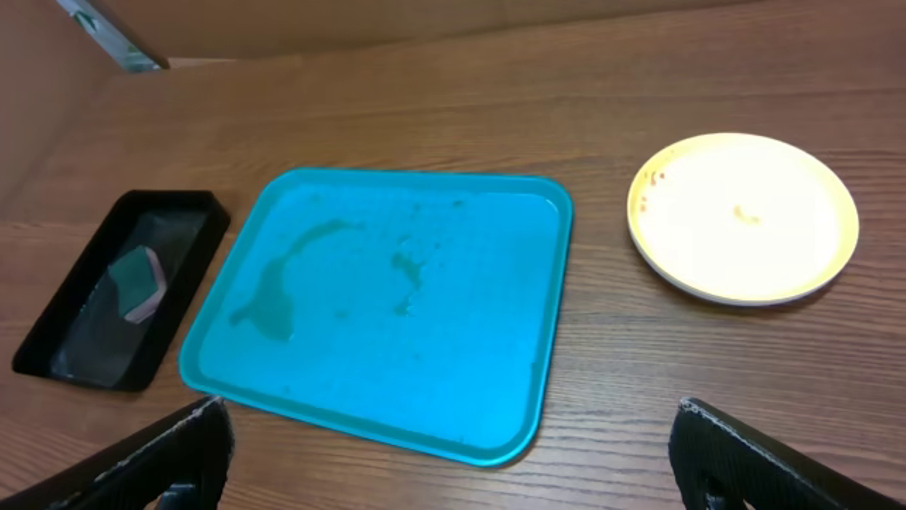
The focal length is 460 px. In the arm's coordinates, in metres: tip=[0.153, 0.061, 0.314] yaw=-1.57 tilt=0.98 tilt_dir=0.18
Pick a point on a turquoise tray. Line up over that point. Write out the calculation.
Turquoise tray: at (375, 325)
Where the gripper would land: (550, 493)
Offset right in the image ≈ -0.167 m
Offset up in the image ≈ 0.160 m
Image right, in the arm's axes = (cos(yaw), sin(yaw)) = (cos(-1.57), sin(-1.57)) = (0.001, -1.000)
Image up, in the arm's axes = (-sin(yaw), cos(yaw)) = (1.000, 0.001)
Move = offset right × image right + offset up × image up = -0.167 × (0.001, -1.000) + 0.160 × (1.000, 0.001) = (0.160, 0.167) m
New position = tip + move = (0.153, 0.061) + (0.160, 0.167) = (0.313, 0.228) m
Distance to move = √(0.160² + 0.167²) = 0.231 m
Lined up already (within 0.02 m)? 0.231 ≥ 0.02, so no
